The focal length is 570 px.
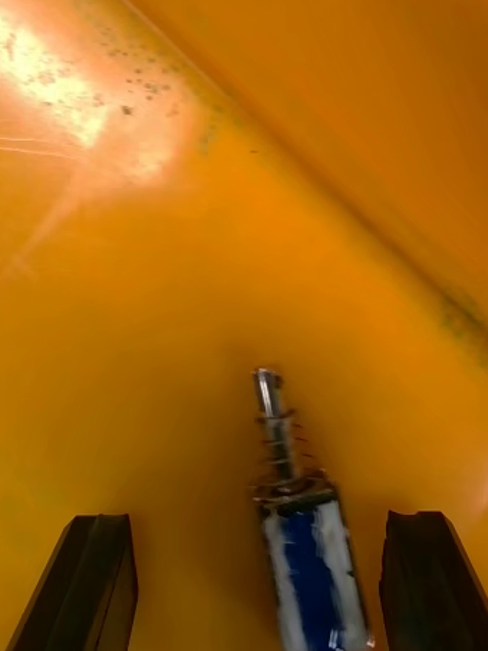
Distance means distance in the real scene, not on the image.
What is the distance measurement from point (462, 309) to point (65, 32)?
95 millimetres

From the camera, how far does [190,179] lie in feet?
0.351

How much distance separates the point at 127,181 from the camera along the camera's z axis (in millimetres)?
105

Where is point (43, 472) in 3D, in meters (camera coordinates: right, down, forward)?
(-0.037, 0.027, 0.109)

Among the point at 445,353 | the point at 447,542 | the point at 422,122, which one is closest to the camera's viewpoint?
the point at 422,122

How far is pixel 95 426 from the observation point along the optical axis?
0.109m

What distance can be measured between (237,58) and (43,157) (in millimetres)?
40

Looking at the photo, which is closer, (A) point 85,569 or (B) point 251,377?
(A) point 85,569

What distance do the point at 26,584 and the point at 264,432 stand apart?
0.052 m

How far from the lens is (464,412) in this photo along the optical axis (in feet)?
0.398

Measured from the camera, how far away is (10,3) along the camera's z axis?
9.8cm

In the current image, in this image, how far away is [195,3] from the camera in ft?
0.277

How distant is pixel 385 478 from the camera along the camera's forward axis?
12.0cm

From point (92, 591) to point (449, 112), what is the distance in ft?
0.268

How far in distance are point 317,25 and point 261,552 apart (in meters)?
0.097

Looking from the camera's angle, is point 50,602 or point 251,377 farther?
point 251,377

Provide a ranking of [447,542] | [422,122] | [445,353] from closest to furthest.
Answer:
[422,122] → [447,542] → [445,353]

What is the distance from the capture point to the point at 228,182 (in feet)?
0.355

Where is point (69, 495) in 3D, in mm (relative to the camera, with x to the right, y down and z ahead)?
(-32, 31, 110)

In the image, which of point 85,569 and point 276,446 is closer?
point 85,569

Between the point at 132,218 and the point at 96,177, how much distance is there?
1.0 cm

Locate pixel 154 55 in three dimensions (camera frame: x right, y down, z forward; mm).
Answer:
(-17, -51, 103)

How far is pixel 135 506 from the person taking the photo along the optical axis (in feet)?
0.368
